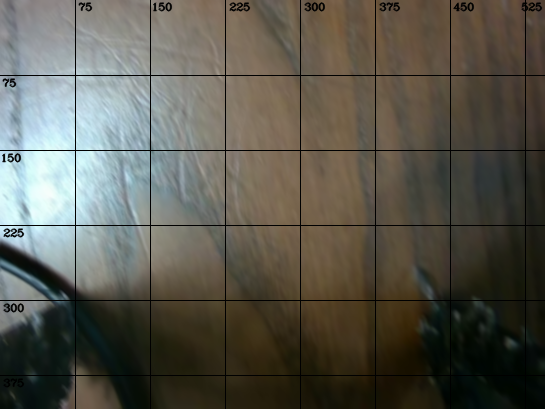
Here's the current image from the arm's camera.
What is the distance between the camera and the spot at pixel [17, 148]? 91 millimetres
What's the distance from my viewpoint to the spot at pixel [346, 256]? 96 millimetres
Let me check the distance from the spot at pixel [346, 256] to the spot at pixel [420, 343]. 31 millimetres
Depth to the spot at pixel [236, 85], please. 91 millimetres
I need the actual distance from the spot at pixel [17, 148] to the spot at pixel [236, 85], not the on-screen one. 59 millimetres
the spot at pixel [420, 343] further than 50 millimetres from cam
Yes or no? Yes
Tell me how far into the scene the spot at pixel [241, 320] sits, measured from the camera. 97 millimetres
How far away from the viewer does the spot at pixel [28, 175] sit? 91 millimetres
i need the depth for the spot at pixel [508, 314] 99 millimetres
